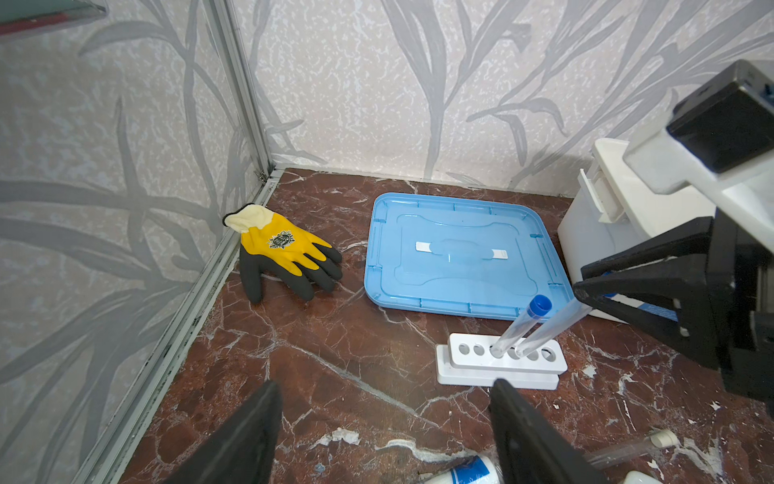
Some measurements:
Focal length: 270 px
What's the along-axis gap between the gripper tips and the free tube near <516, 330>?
Approximately 15.1 cm
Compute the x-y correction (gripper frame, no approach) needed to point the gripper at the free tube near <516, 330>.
13.9 cm right, 11.7 cm down
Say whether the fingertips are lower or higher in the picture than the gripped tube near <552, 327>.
Lower
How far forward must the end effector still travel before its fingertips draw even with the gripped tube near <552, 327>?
Approximately 14.3 cm
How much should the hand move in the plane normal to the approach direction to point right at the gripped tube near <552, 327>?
16.9 cm right, 10.6 cm down
